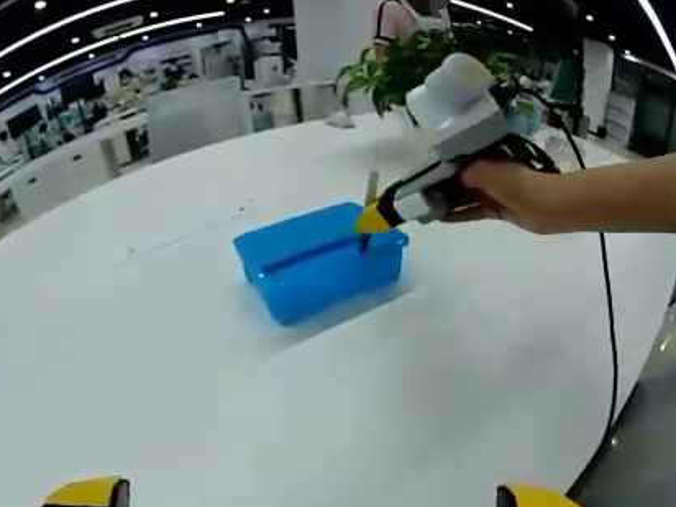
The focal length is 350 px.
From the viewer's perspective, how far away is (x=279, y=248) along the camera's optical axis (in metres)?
0.43

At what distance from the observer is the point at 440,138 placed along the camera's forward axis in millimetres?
257

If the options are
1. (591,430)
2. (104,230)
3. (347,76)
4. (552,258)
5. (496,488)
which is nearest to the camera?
(496,488)

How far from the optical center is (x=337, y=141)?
91.4cm

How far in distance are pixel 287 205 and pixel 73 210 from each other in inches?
24.62

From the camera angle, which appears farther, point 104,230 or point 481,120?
point 104,230

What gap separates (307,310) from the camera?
1.148 ft

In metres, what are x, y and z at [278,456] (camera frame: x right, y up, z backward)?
(-0.045, -0.153, -0.227)

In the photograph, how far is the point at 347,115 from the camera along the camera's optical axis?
1.07 m

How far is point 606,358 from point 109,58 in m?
6.00

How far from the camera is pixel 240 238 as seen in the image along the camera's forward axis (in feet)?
1.29

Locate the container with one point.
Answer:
(322, 266)

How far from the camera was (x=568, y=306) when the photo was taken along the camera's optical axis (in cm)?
35.9

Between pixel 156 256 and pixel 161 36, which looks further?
pixel 161 36

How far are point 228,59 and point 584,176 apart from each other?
10.177ft

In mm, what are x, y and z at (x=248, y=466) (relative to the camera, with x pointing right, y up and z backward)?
(-67, -159, -220)

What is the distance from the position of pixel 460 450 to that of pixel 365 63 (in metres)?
0.76

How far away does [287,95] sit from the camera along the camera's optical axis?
3361 mm
